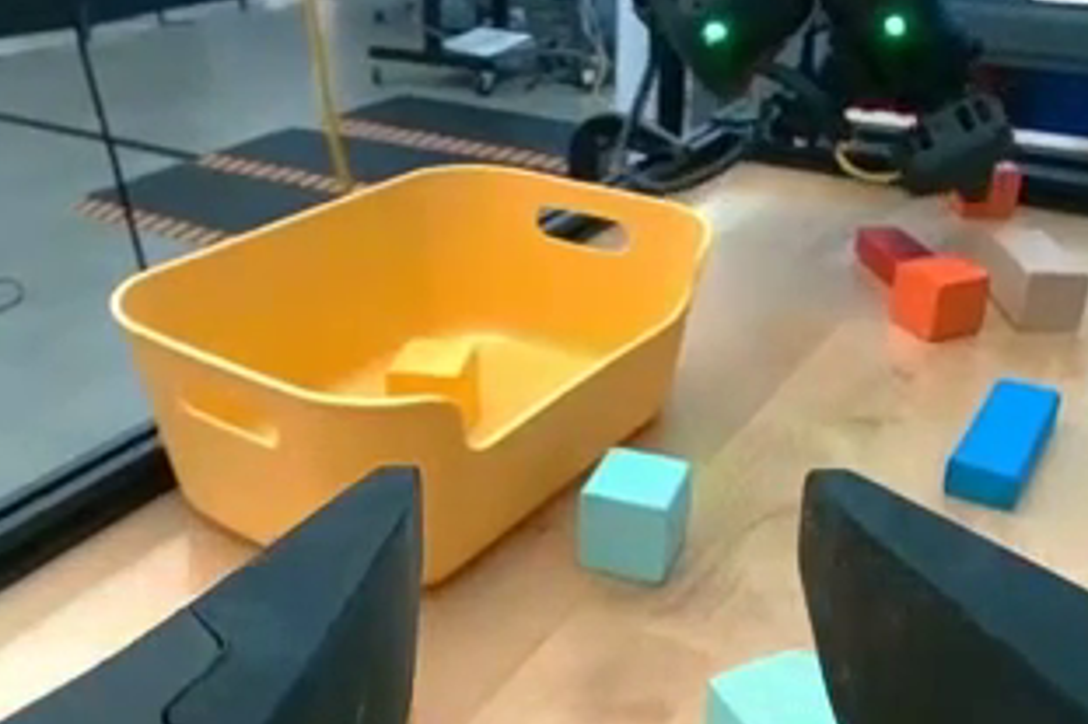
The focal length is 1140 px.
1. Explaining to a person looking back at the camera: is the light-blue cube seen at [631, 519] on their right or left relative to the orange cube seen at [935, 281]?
right
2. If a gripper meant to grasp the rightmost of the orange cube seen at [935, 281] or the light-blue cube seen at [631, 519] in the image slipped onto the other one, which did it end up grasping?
the light-blue cube
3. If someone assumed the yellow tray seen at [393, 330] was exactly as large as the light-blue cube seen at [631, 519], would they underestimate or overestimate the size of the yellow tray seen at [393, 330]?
underestimate
